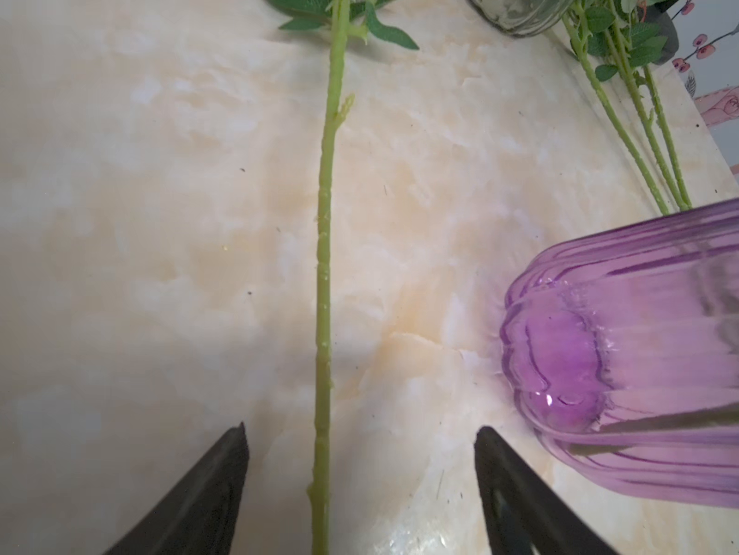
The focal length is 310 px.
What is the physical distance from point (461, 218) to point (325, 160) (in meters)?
0.079

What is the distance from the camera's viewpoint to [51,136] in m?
0.100

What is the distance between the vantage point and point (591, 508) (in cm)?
15.5

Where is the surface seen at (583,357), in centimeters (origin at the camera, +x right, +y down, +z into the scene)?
(8.2, 2.8, 12.2)

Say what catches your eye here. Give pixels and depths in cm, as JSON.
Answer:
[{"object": "table", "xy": [115, 239], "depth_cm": 10.1}, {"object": "aqua flower stem", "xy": [324, 239], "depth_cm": 13.3}]

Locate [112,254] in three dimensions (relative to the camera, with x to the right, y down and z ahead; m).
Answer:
(-0.084, -0.007, 0.099)

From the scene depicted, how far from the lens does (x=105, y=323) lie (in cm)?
9.4

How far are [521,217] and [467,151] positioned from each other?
5.0cm

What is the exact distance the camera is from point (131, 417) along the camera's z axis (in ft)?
0.299

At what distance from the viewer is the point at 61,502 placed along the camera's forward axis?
0.081 meters

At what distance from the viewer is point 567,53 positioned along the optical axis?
287 millimetres

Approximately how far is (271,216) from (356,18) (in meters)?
0.108

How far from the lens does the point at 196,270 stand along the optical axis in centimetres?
10.8

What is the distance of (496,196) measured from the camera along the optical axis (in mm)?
188

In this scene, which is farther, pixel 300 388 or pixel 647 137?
pixel 647 137

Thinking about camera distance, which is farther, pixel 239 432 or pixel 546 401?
pixel 546 401

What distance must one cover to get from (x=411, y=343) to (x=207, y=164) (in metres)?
0.108
